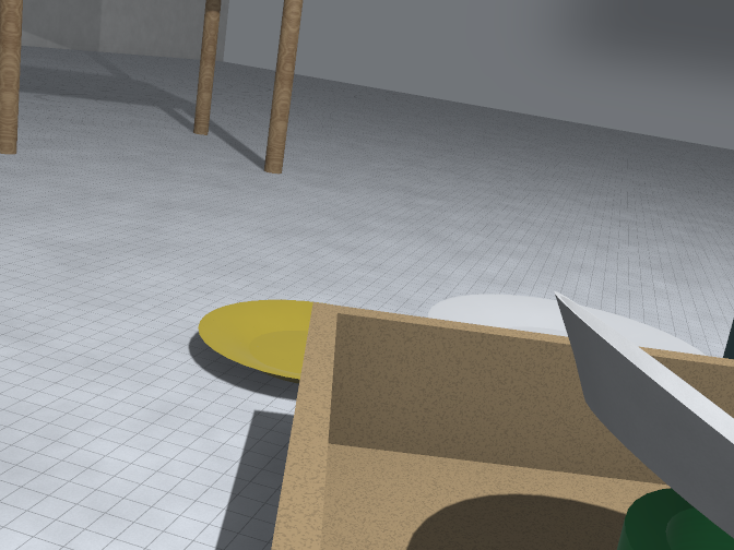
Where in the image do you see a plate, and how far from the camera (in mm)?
(705, 450), 232 mm

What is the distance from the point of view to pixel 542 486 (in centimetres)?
42.6

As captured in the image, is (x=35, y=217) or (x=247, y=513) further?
(x=35, y=217)

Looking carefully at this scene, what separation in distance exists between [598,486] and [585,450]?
19mm

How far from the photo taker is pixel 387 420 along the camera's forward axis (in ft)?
1.427

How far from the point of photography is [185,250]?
77.9 centimetres

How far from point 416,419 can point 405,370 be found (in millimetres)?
28

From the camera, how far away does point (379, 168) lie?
5.027 ft

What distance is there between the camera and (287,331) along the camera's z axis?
0.594 m

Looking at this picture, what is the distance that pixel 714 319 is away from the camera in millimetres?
825

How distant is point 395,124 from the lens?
8.389ft

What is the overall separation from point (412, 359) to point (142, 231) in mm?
472

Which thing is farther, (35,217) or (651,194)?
(651,194)

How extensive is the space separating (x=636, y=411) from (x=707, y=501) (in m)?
0.033

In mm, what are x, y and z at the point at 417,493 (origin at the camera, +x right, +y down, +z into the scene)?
(24, 106, 401)

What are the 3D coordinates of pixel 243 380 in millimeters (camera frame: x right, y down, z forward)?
(-75, 64, 509)

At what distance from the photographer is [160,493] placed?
1.229 feet
